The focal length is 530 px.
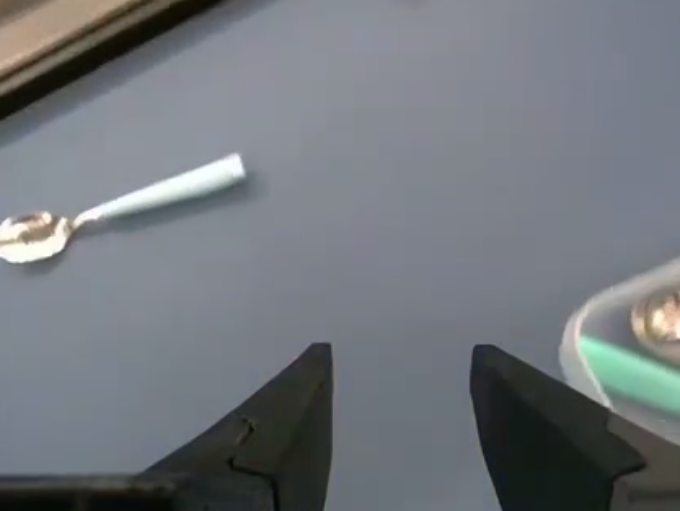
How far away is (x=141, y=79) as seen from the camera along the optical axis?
34.2cm

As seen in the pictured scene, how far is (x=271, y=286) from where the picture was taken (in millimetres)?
295

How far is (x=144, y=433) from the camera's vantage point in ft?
0.94

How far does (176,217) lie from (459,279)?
0.17m

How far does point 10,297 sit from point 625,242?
0.35 meters

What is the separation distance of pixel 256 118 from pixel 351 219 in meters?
0.09

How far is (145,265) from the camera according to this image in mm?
310

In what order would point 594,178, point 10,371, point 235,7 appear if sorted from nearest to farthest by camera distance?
point 594,178 < point 10,371 < point 235,7

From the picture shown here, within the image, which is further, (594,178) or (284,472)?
(594,178)

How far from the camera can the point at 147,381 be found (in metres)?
0.29

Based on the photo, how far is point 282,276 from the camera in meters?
0.29

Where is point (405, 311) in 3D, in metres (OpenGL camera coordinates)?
(0.035, -0.030, -0.280)

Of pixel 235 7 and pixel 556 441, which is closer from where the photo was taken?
pixel 556 441

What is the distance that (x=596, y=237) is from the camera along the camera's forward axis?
273 millimetres

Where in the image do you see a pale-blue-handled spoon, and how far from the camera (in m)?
(126, 208), 0.316 m

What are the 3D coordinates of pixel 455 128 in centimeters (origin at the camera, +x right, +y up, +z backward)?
(6.6, 7.2, -30.1)

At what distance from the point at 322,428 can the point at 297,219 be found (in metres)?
0.22

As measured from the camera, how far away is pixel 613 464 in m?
0.06
